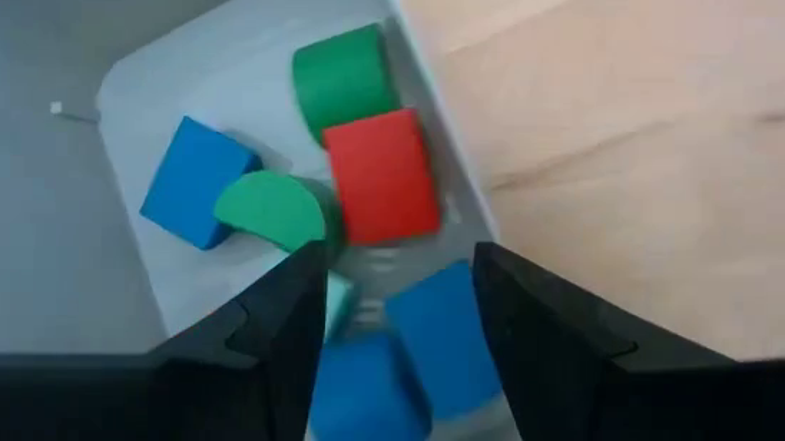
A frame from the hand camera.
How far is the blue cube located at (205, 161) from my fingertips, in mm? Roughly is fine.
82
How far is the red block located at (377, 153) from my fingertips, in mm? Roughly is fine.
43
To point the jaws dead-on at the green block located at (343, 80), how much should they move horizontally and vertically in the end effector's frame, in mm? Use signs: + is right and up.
-15, 37
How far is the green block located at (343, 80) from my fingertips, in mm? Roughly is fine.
66
